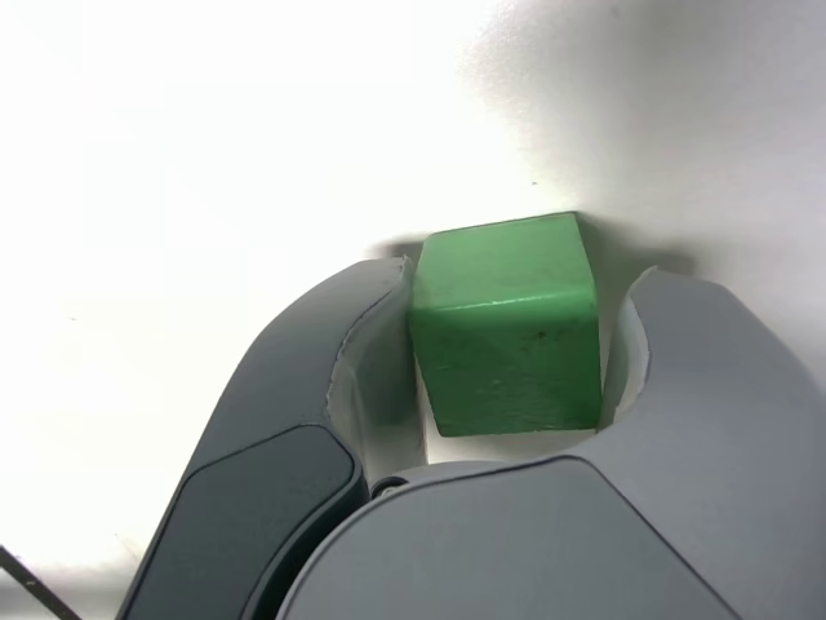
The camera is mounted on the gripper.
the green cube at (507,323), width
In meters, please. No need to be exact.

About 0.04 meters.

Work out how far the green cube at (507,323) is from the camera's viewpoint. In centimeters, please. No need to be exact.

About 11 centimeters.

